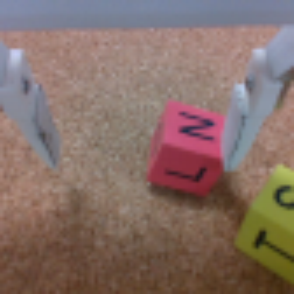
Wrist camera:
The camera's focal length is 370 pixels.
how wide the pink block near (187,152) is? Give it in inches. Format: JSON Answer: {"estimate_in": 1.2}
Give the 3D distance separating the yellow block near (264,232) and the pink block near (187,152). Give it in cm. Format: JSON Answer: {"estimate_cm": 5.1}
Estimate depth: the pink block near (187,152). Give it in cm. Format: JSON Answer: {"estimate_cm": 18.2}
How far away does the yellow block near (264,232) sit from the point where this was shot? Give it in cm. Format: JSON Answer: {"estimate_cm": 17.0}
